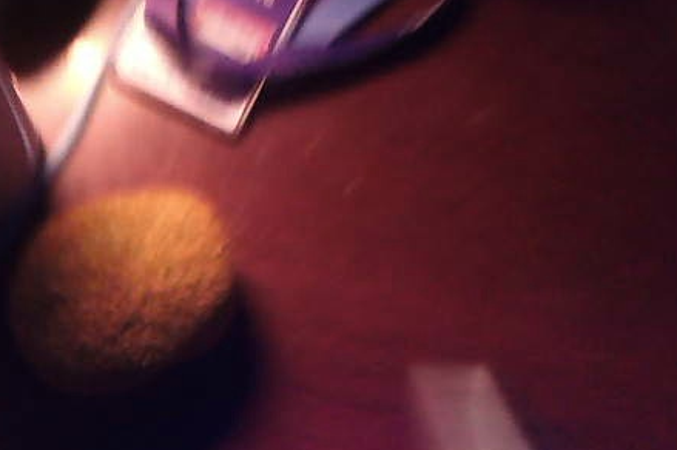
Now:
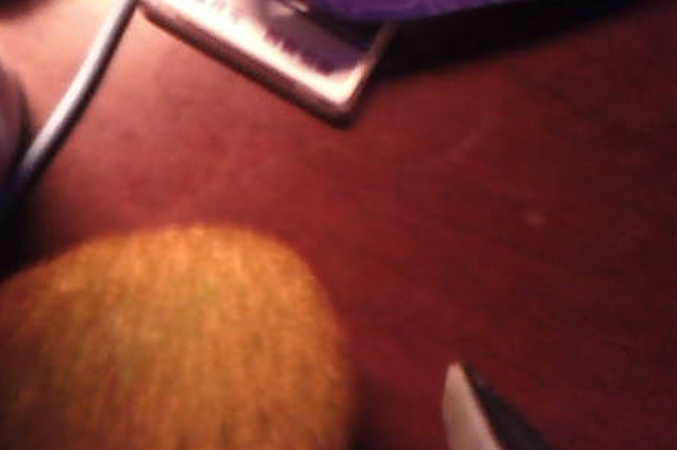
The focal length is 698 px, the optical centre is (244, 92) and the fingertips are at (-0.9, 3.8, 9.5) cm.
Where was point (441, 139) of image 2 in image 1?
[293, 148]
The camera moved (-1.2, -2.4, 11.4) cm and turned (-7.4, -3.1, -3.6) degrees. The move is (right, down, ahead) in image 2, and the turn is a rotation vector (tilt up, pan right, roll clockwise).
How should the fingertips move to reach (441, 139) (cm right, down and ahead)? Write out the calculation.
Same point in image 1: (293, 148)
Lens distortion: small
With the camera's turn undone = (293, 148) rotated by (7.4, 3.1, 3.6) degrees = (330, 62)
Disparity in x = 330 - 441 = -111 px
Pixels from centre = 330 - 244 = 86 px
Depth = (focal length * move right - pixels from centre * move ahead) / disparity = (698 * (-1.2) - 86 * 11.4) / (-111) = (-837.6 - 980.4) / (-111) = -1818 / (-111) = 16.4 cm
Right of the camera = (x - centre x) * depth / focal length = (441 - 244) * 16.4 / 698 = 4.6 cm
Down from the camera = (y - centre y) * depth / focal length = (139 - 92) * 16.4 / 698 = 1.1 cm
Offset = (right, down, depth) - fingertips = (4.6, 1.1, 16.4) - (-0.9, 3.8, 9.5) = (5.5, -2.7, 6.9) cm
Between the fingers? no
